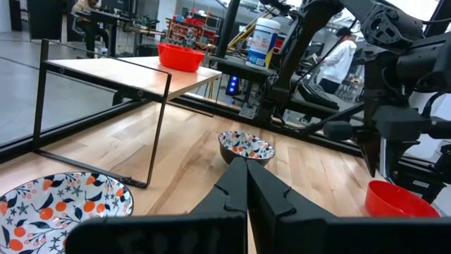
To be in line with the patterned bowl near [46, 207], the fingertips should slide 0.24 m left.
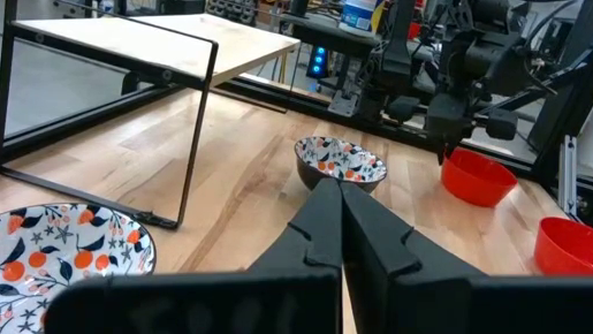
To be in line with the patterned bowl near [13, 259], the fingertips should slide 0.24 m left.
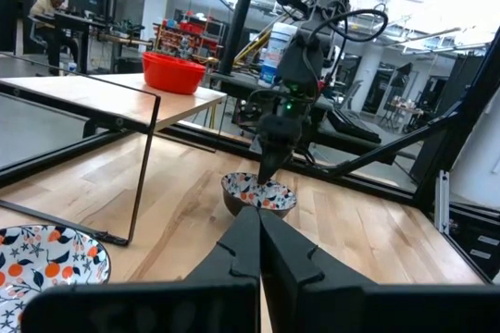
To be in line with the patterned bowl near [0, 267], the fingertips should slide 0.24 m left.
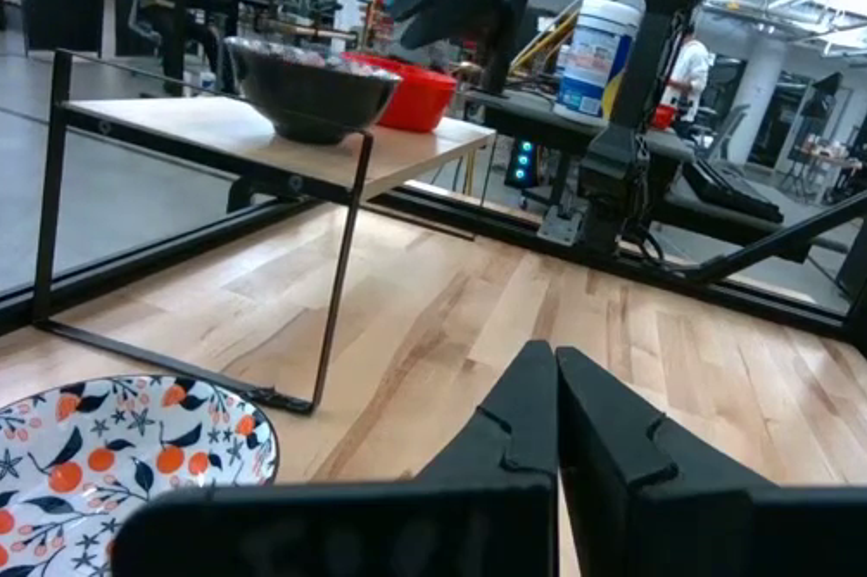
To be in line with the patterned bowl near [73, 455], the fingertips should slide 0.24 m left.
